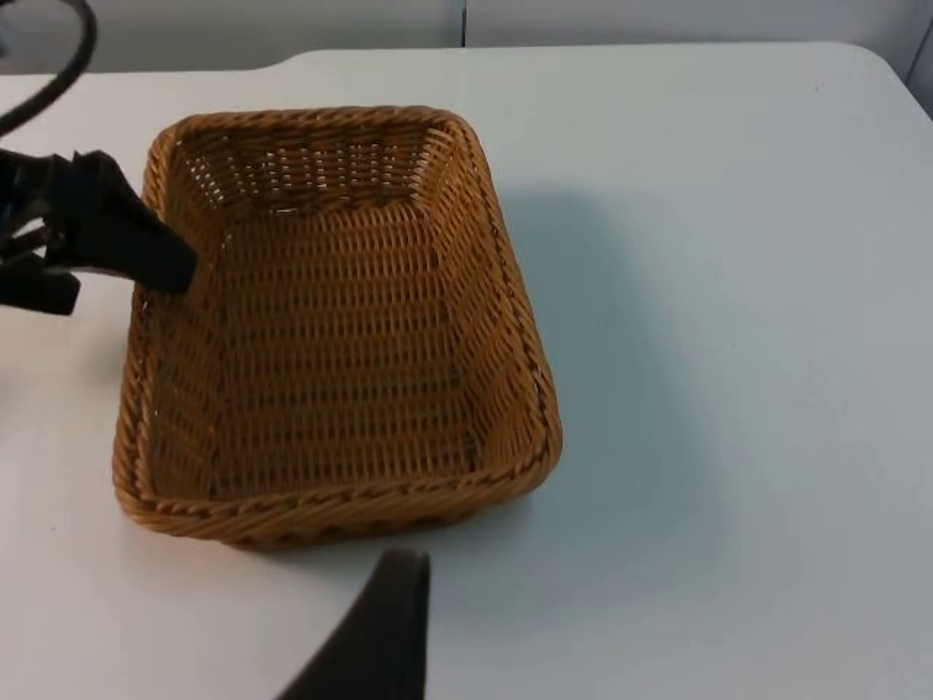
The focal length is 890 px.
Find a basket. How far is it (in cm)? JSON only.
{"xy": [344, 378], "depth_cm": 49.6}
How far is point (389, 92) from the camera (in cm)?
69.8
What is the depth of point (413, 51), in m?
0.742
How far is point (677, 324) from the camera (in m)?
0.541
